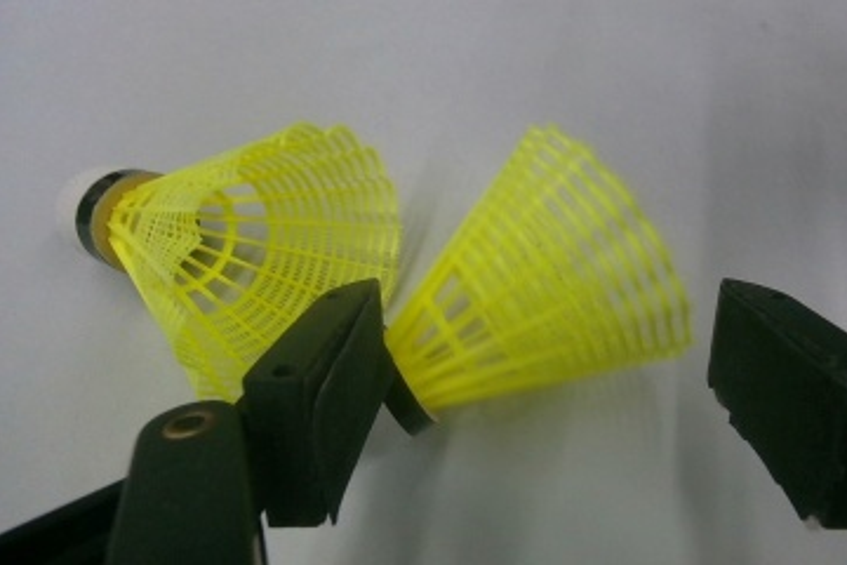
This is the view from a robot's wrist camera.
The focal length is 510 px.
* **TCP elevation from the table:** 33 millimeters.
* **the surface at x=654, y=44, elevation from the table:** 0 millimeters.
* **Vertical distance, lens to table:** 133 millimeters.
